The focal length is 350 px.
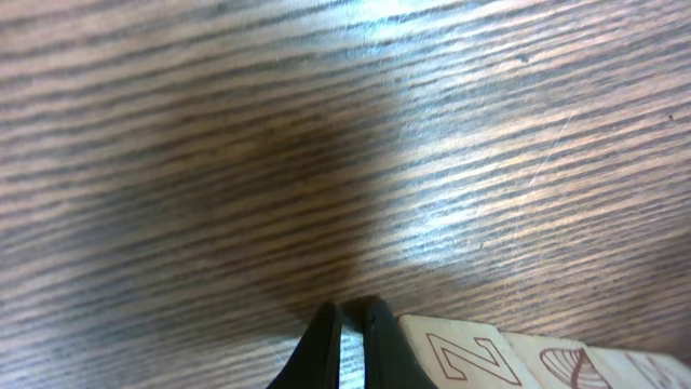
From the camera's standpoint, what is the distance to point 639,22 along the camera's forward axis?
0.081 metres

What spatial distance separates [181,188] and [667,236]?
0.432ft

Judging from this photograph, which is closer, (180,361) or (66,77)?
(66,77)

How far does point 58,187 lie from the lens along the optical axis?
0.080 meters

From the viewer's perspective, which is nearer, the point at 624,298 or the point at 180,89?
the point at 180,89

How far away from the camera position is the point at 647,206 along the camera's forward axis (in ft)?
0.313

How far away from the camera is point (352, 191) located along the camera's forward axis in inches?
3.41

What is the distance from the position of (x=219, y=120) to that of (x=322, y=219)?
0.033 meters

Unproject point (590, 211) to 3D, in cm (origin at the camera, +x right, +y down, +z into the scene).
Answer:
(6.6, 0.4, 9.4)

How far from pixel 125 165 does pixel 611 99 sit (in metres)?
0.117

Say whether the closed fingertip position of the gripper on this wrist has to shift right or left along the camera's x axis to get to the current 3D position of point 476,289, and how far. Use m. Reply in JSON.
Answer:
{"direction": "right", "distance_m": 0.037}

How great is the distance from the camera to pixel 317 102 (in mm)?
80

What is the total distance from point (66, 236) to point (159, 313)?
0.029 m

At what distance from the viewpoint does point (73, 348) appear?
0.304ft

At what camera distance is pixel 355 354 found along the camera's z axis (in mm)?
101

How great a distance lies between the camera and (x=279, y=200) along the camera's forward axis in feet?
0.281

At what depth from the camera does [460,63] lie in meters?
0.080

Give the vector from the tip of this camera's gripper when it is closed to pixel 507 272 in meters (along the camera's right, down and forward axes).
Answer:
(0.046, -0.012, 0.002)

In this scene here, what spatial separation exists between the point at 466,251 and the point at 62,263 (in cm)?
10.3

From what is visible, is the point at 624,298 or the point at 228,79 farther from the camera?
the point at 624,298

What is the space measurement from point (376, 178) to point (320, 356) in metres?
0.042

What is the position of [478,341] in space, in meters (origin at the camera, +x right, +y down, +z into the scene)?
(0.036, 0.040, 0.094)

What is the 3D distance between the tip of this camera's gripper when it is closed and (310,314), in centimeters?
0.9

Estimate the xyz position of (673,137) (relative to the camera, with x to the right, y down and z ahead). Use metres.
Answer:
(0.085, -0.015, 0.090)
